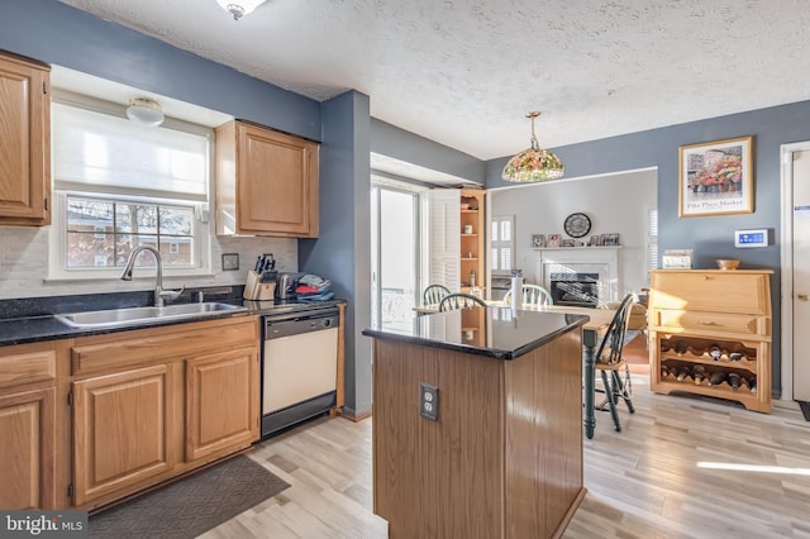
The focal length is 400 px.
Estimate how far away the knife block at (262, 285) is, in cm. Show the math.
Opposite edges: (244, 286), (276, 286)
True size ≈ 23.8 cm
Size in pixels = 276 - 244 = 32 px
Depth = focal length · true size / size in pixels = 400 · 23.8 / 32 = 297.5 cm
